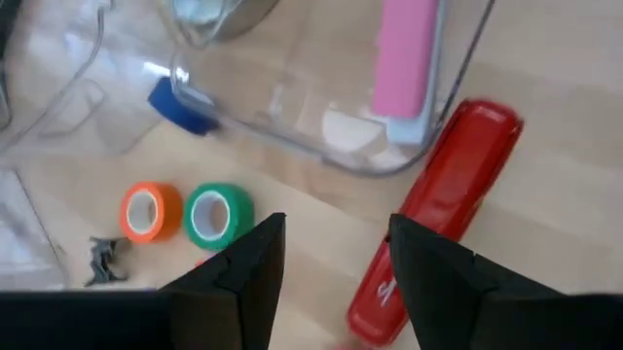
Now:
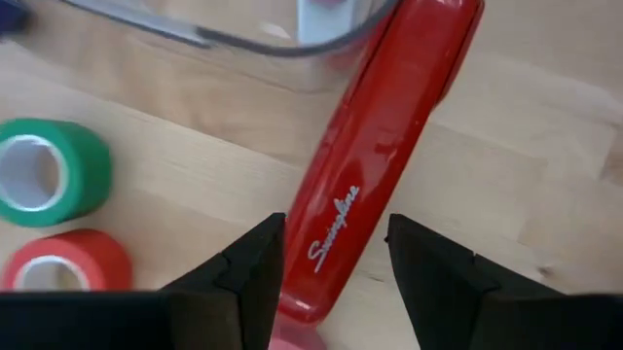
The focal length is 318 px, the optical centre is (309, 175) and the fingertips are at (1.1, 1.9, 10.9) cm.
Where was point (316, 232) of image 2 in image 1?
[385, 276]
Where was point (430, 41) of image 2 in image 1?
[480, 143]
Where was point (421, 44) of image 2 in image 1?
[474, 141]
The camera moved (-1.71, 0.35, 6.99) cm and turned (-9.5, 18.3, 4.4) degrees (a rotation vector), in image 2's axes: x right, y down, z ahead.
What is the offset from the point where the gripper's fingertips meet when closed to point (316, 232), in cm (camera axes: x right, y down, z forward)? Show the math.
Match in image 1: (385, 276)
Lens distortion: small
Without the rotation = (385, 276) rotated by (9.5, -18.3, -4.4) degrees = (286, 216)
Shift in x = 286 - 316 = -30 px
Pixels from centre = 286 - 309 = -23 px
Depth = (focal length × move right - pixels from centre × move ahead) / shift = (318 × (-1.71) - (-23) × 6.99) / (-30) = (-543.78 - (-160.77)) / (-30) = -383.01 / (-30) = 12.8 cm
Right of the camera = (x - centre x) × depth / focal length = (316 - 309) × 12.8 / 318 = 0.3 cm
Down from the camera = (y - centre y) × depth / focal length = (232 - 175) × 12.8 / 318 = 2.3 cm
Offset = (right, down, depth) - fingertips = (0.3, 2.3, 12.8) - (1.1, 1.9, 10.9) = (-0.8, 0.4, 1.9) cm
Between the fingers? no
